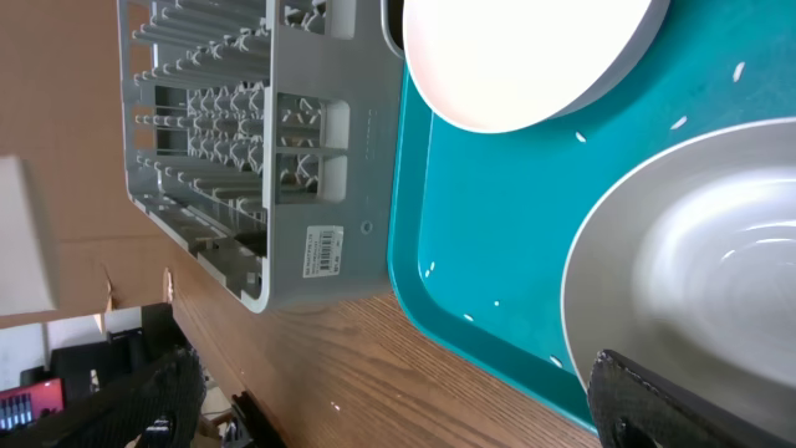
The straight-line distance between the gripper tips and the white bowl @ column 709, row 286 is 13.8 centimeters.
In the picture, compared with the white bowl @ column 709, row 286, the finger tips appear lower.
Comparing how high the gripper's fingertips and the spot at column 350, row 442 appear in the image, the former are higher.
